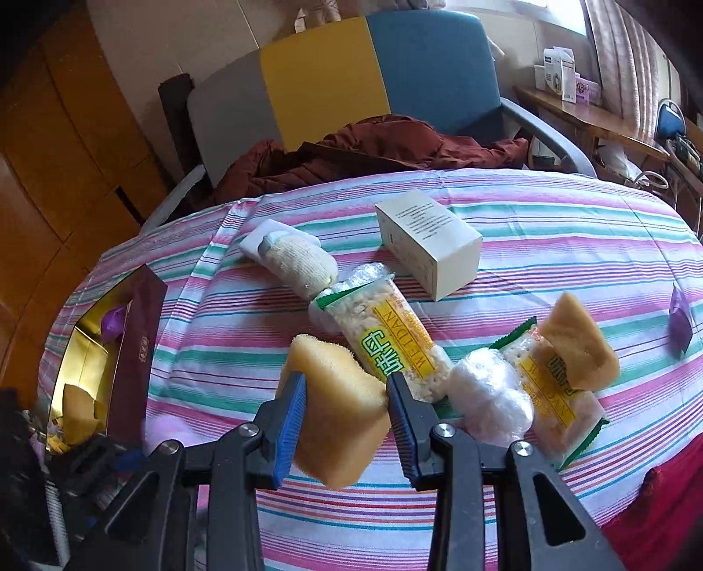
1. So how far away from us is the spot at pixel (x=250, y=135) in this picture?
The depth is 796 millimeters.
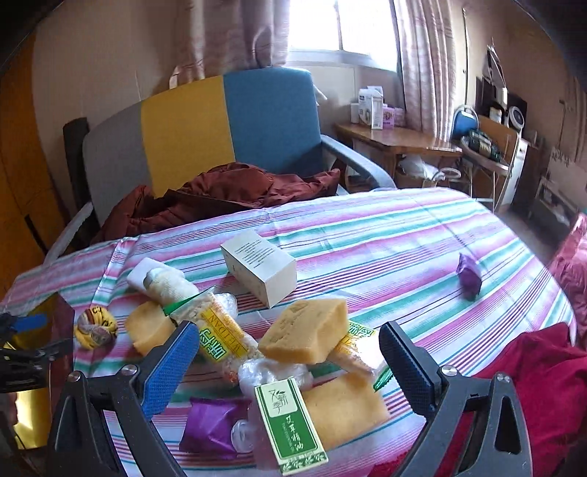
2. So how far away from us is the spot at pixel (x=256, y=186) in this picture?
The depth is 541 millimeters.
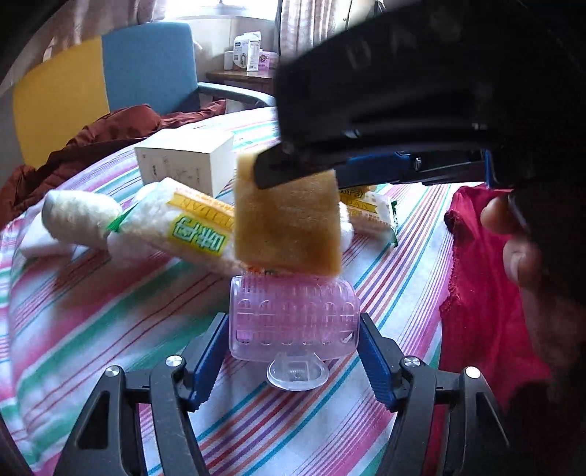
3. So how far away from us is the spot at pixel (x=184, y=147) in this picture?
The depth is 168 millimeters.
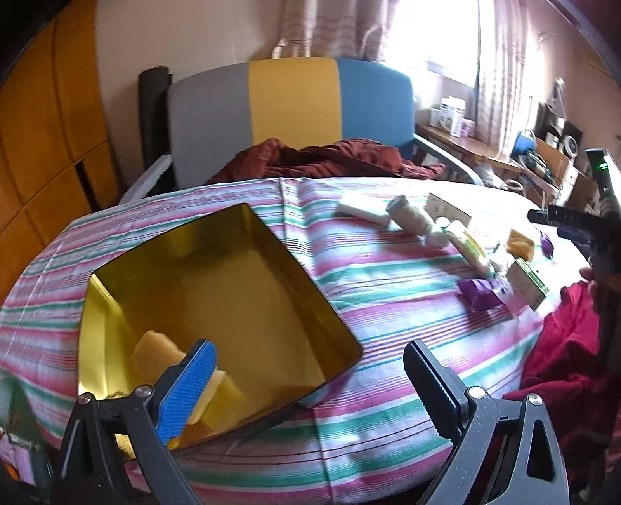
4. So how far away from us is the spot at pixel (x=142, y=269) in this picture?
The depth is 301 millimeters.
